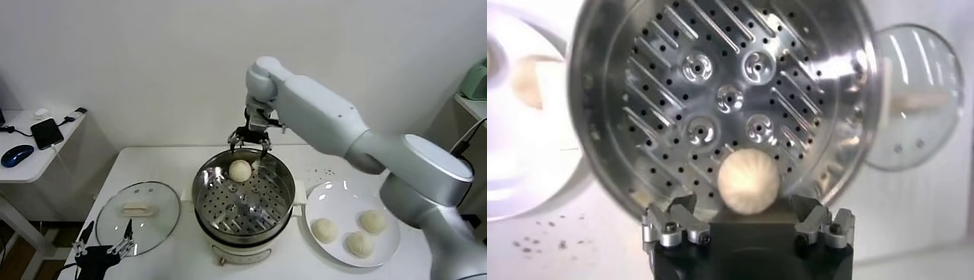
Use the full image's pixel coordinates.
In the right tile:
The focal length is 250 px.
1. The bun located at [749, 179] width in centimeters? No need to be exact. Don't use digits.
Seven centimetres.
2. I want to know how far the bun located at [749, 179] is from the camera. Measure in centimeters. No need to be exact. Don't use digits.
Twenty-seven centimetres.
